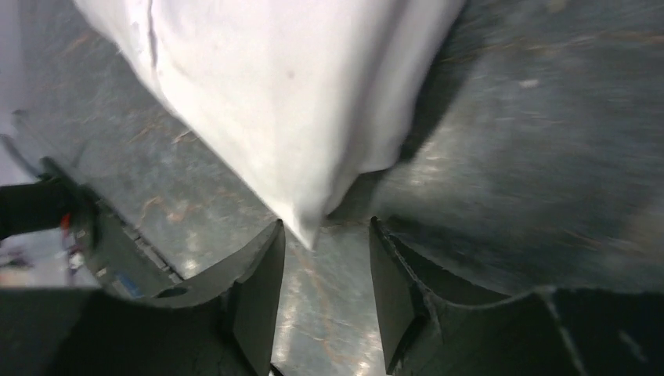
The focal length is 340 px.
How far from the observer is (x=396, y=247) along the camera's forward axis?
108 mm

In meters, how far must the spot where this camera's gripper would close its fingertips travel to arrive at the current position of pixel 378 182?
0.031

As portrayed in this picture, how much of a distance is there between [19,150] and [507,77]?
2.664 ft

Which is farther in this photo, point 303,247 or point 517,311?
point 303,247

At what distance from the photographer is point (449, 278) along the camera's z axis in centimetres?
8.4

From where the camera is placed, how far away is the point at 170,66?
0.171m

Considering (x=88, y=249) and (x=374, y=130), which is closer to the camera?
(x=374, y=130)

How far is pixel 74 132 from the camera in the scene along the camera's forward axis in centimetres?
41.5

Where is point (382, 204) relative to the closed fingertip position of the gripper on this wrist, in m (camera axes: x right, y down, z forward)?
(0.025, -0.010, 0.003)

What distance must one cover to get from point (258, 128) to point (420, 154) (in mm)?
71

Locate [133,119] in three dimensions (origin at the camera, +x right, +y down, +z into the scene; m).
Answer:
(-0.178, -0.063, 0.305)

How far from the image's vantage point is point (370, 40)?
102 millimetres

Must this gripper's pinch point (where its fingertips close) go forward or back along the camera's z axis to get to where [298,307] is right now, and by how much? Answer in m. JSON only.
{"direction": "forward", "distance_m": 0.047}

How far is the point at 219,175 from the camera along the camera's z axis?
230 mm

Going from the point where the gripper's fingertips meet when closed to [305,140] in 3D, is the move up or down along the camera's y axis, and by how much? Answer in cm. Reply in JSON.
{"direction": "up", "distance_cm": 3.6}

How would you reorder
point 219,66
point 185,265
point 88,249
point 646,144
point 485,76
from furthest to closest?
point 88,249 → point 185,265 → point 219,66 → point 485,76 → point 646,144

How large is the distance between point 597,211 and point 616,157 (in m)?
0.017

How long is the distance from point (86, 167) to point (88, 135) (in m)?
0.042

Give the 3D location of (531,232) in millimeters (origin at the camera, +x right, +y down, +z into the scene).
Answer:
(70, 15, 117)

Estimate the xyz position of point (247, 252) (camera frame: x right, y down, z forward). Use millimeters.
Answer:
(-26, 20, 105)

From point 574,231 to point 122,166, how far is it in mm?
365

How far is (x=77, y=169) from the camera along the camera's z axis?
1.401 feet

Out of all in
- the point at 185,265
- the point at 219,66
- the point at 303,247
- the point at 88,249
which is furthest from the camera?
the point at 88,249

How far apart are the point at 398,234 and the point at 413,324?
82 millimetres

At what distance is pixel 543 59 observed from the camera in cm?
10.8

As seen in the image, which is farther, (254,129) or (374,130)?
(254,129)

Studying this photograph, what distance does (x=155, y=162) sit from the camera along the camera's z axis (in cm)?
28.7
